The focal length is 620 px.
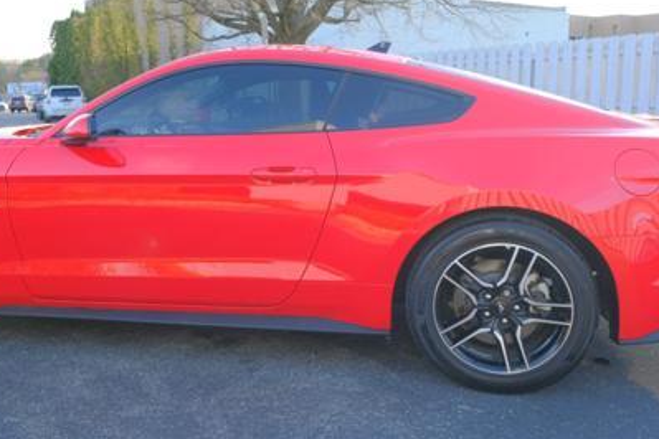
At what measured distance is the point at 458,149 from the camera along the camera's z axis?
2.74 metres

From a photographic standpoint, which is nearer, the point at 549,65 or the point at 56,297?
the point at 56,297

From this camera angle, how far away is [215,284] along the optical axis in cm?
286

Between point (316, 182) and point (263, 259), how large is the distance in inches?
17.0

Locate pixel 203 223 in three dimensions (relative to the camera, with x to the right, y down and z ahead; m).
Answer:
(-0.58, 0.02, 2.80)

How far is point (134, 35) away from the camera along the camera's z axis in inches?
1191

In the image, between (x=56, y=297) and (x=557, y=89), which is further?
(x=557, y=89)

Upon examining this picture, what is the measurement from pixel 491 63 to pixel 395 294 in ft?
31.4

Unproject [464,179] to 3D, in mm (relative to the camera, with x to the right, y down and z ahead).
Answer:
(570, -175, 2705)

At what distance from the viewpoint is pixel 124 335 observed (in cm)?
328

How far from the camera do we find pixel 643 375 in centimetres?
311

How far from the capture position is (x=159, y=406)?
8.51 ft

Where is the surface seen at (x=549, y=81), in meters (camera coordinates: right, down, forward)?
(3.48, -2.22, 10.19)

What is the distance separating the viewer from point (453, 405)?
2.74 m

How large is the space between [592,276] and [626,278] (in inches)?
5.0

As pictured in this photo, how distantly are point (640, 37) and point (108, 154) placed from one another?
26.2 ft

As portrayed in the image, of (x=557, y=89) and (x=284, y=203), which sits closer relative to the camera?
(x=284, y=203)

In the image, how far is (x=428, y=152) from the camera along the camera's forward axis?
274 centimetres

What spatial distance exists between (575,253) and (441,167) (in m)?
0.67

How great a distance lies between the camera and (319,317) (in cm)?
291

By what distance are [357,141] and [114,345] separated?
5.37 feet
